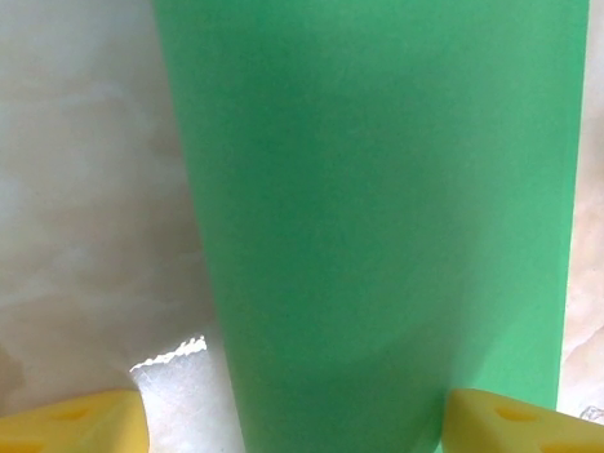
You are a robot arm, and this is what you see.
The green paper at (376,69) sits 6.2 centimetres from the gripper's fingertips.
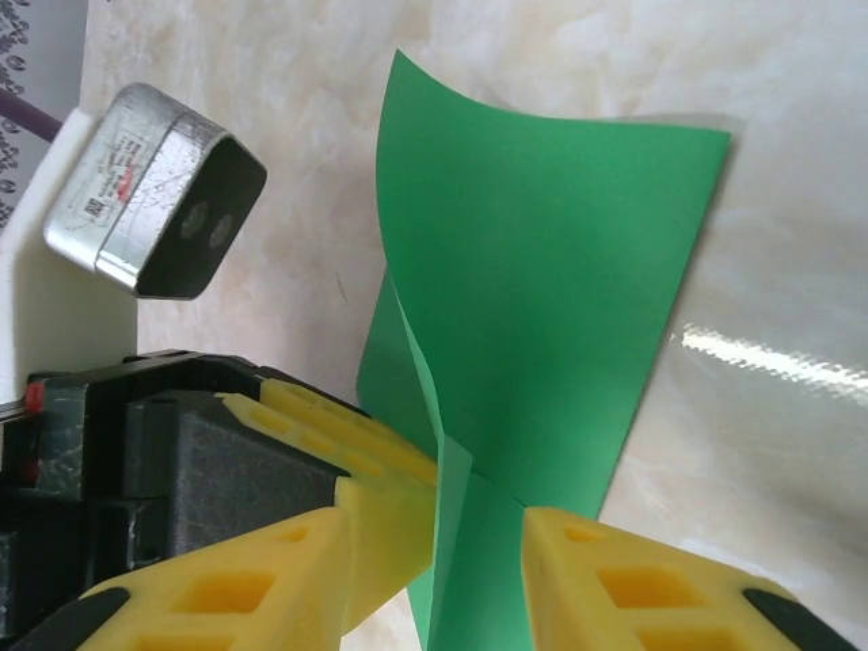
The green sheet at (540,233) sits 7.8 centimetres from the gripper's fingertips.
